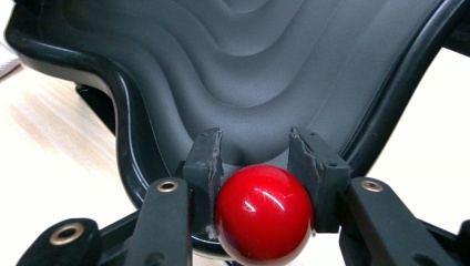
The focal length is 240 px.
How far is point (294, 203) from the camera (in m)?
0.07
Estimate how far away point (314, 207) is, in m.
0.08
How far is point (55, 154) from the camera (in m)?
0.24
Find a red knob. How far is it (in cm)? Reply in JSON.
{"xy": [263, 213], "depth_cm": 7.0}
